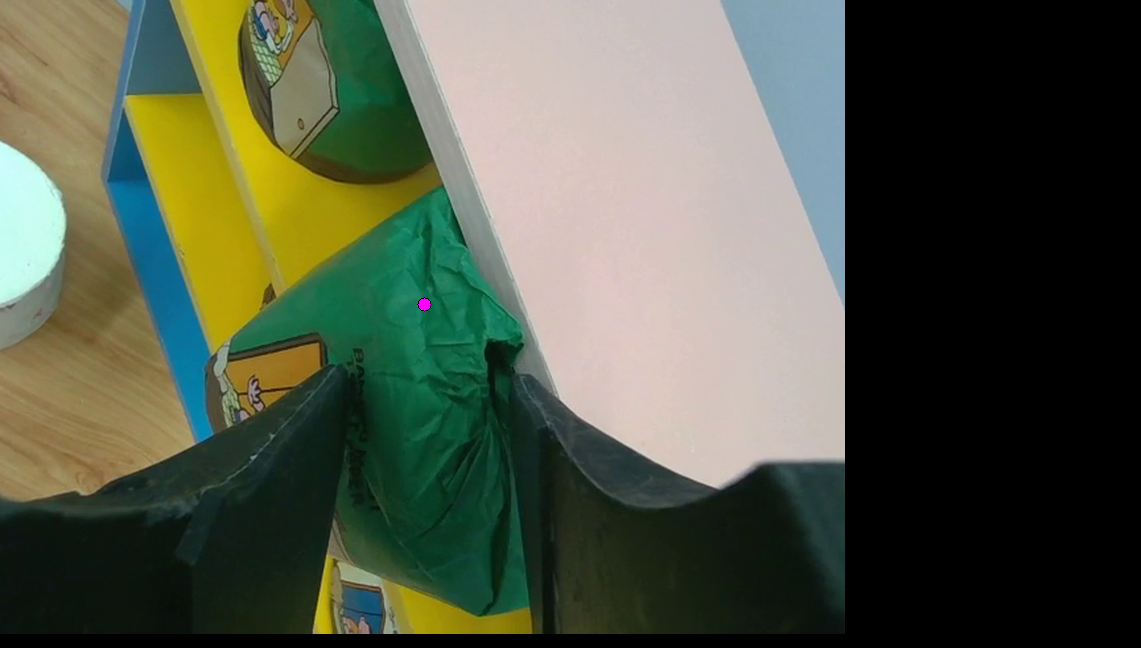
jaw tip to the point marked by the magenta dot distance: 0.022m
